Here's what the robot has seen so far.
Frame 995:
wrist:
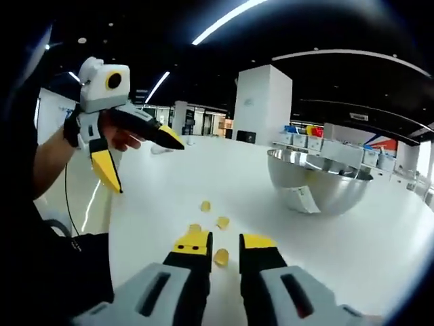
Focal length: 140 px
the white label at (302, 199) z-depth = 156 millimeters.
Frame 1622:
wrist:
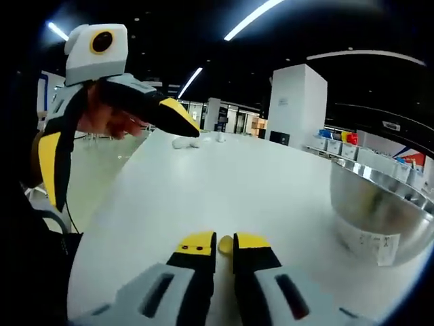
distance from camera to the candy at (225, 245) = 113 millimeters.
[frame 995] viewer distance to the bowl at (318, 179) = 130 millimeters.
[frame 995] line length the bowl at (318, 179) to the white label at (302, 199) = 38 millimeters.
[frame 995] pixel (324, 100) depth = 3774 millimeters.
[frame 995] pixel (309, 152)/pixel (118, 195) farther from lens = Pixel (309, 152).
